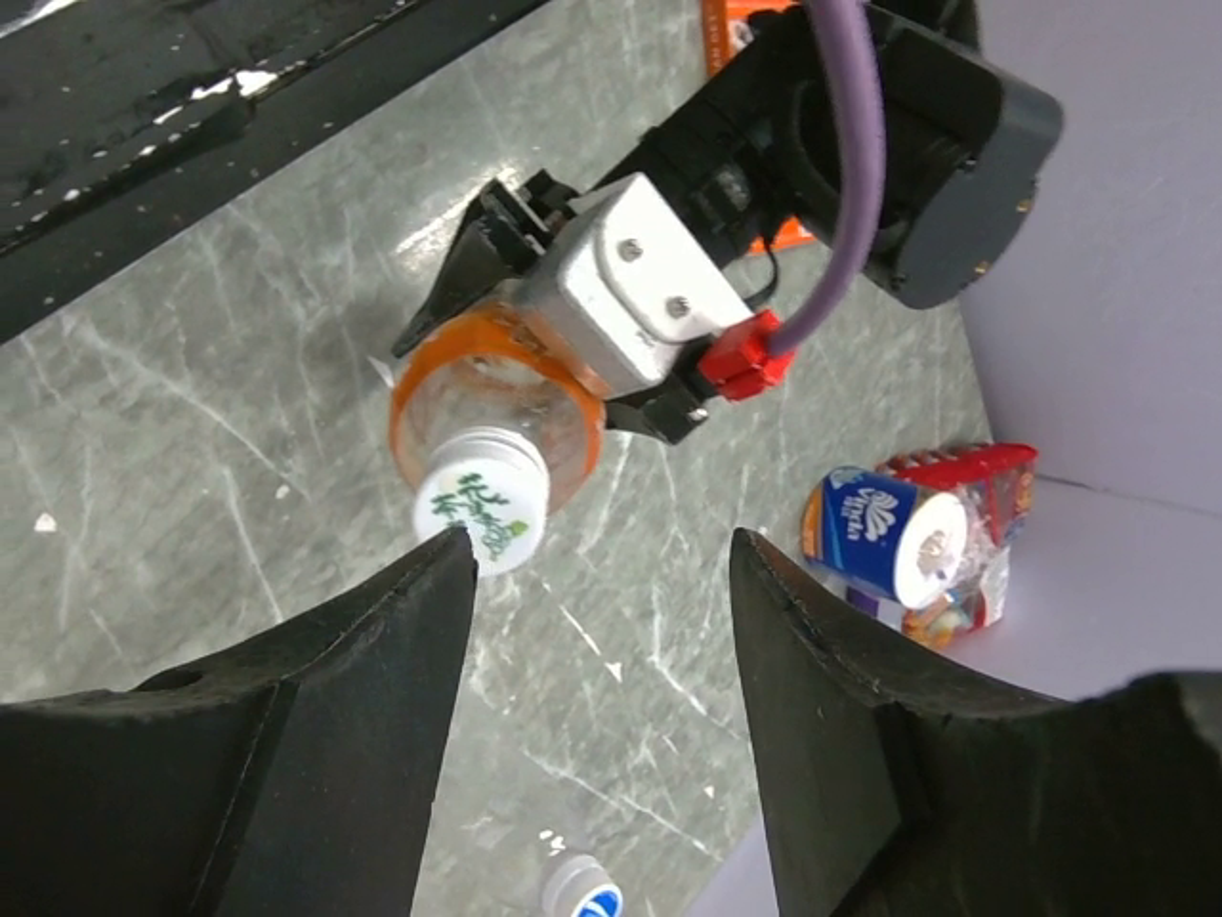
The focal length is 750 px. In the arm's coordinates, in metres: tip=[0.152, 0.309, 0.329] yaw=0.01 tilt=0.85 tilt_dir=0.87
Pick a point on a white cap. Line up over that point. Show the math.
White cap: pixel (478, 507)
Spot straight below the gripper: (533, 511)
Gap right in the image ≈ -0.011 m
Gap up in the image ≈ 0.001 m
Image right, in the arm's axes = (cos(yaw), sin(yaw)) = (cos(0.01), sin(0.01)) = (1.000, 0.010)
Image up, in the arm's axes = (-sin(yaw), cos(yaw)) = (-0.010, 1.000)
Move = gap right × image right + gap up × image up = -0.011 × (1.000, 0.010) + 0.001 × (-0.010, 1.000) = (-0.011, 0.001) m
Target = tip + move = (0.152, 0.309) + (-0.011, 0.001) = (0.141, 0.310) m
Length of the move = √((-0.011)² + 0.001²) = 0.011 m
Lined up before the move (within 0.02 m)? 0.011 < 0.02, so yes
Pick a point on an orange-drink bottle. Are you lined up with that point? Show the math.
Orange-drink bottle: pixel (501, 405)
Spot straight below the gripper: (533, 511)
Gap right in the image ≈ 0.008 m (measured parallel to the ground, though from here the point appears left of the landing spot)
Gap up in the image ≈ 0.018 m
Image right, in the arm's axes = (cos(yaw), sin(yaw)) = (cos(0.01), sin(0.01)) = (1.000, 0.010)
Image up, in the arm's axes = (-sin(yaw), cos(yaw)) = (-0.010, 1.000)
Move = gap right × image right + gap up × image up = 0.008 × (1.000, 0.010) + 0.018 × (-0.010, 1.000) = (0.008, 0.018) m
Target = tip + move = (0.152, 0.309) + (0.008, 0.018) = (0.160, 0.327) m
Length of the move = √(0.008² + 0.018²) = 0.01970 m
Lined up (within 0.02 m)? 0.01970 < 0.02, so yes
